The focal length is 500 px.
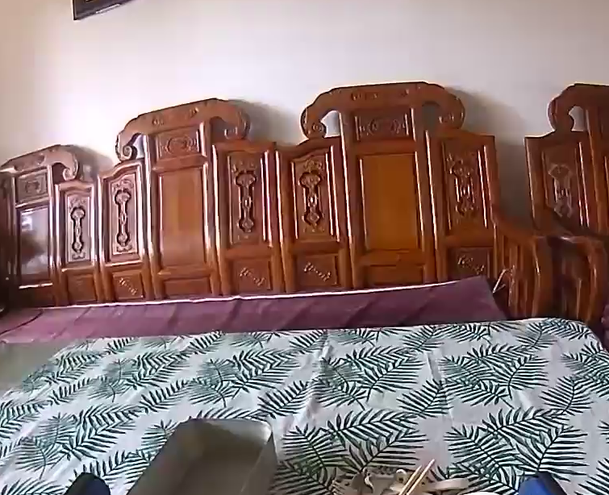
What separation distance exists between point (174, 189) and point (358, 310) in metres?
0.795

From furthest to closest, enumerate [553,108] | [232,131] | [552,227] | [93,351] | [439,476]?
1. [232,131]
2. [553,108]
3. [552,227]
4. [93,351]
5. [439,476]

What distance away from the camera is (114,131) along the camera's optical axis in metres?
1.763

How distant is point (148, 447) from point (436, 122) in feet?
4.193

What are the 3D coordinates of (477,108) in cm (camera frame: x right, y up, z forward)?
(54.6, 46.5, 149.6)

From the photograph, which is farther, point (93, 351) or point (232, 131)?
point (232, 131)

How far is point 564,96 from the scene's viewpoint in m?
1.399

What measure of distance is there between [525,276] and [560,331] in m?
0.270

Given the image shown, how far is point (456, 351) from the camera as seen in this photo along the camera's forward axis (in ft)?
2.577

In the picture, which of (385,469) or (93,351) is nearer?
(385,469)

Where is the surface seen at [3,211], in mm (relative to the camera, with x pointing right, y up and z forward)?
(-1296, 211, 1881)

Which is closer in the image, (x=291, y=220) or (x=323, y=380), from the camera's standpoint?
(x=323, y=380)

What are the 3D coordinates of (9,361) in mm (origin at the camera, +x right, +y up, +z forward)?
(-670, -228, 960)

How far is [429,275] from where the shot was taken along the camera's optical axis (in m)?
1.504

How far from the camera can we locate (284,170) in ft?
5.282

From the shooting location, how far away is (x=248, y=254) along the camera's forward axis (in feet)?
5.344

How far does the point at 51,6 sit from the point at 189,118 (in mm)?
879

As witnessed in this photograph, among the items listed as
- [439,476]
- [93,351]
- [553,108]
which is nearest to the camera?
[439,476]

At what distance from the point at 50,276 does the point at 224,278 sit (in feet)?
2.541

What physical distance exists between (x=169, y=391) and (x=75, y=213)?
1.293 metres

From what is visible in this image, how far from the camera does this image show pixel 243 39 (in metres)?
1.607

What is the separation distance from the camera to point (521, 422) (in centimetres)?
56.1

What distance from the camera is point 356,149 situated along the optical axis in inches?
61.24
